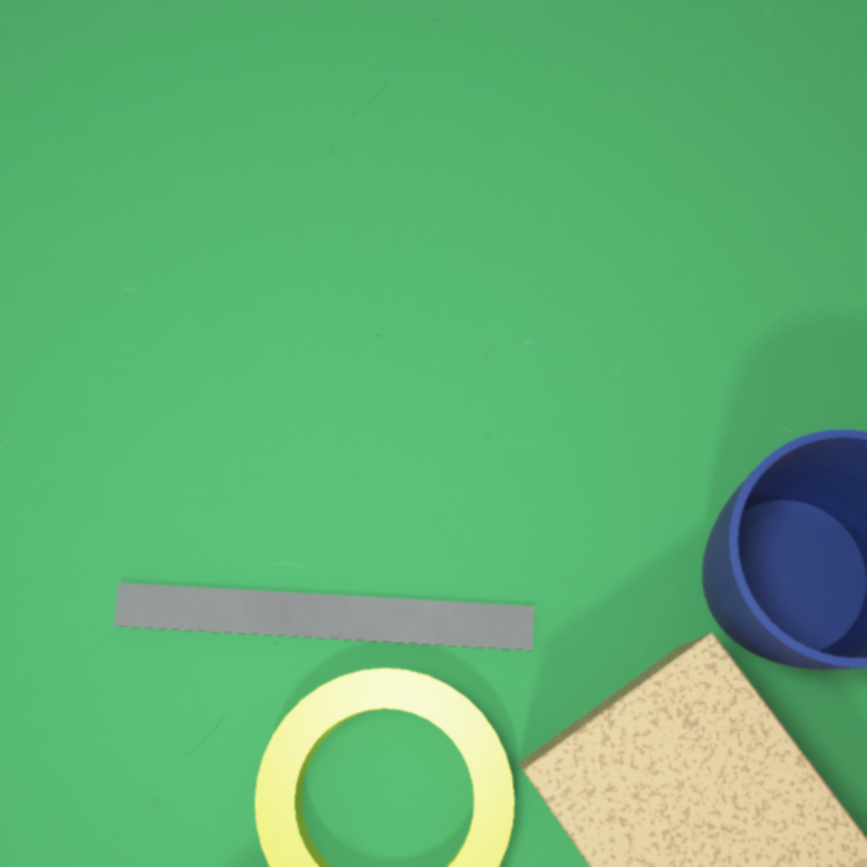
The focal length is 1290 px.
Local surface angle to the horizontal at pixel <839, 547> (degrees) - 0 deg
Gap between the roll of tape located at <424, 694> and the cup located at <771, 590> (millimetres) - 106 mm
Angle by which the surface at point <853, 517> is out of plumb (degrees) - 7 deg
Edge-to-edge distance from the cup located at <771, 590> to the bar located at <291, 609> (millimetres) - 75 mm
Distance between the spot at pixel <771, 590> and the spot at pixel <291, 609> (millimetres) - 213 mm
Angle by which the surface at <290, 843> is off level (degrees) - 0 deg
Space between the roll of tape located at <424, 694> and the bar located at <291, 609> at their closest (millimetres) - 13 mm
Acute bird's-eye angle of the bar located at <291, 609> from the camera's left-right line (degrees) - 3 deg
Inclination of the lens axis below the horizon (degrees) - 77 deg
